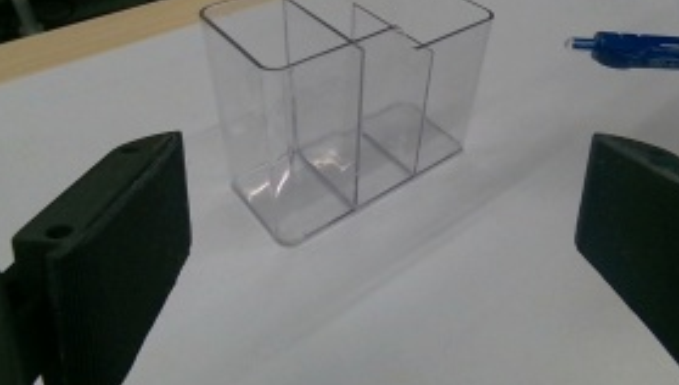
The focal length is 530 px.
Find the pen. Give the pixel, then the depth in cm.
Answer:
(675,52), 20.3 cm

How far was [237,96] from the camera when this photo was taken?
22.2 centimetres

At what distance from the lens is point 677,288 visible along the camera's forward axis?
0.264 ft

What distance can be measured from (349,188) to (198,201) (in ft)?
0.27

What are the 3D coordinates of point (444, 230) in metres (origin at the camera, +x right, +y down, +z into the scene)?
(0.053, 0.019, 0.267)

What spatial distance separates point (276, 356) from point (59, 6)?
1.91m

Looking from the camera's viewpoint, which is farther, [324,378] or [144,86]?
[144,86]

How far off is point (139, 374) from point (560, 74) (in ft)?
1.05

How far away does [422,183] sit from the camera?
29.0 centimetres

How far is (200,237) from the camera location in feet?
0.86

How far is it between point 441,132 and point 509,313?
0.10 metres

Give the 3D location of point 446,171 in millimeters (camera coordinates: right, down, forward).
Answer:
(60, -12, 296)

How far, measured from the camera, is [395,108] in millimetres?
240

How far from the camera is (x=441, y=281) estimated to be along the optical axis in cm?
24.6

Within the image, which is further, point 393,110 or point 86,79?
point 86,79

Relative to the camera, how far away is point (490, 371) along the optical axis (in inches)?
8.49

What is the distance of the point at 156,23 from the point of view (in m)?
0.45

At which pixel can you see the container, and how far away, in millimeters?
(346, 123), 226 millimeters

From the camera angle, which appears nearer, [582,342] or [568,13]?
[582,342]
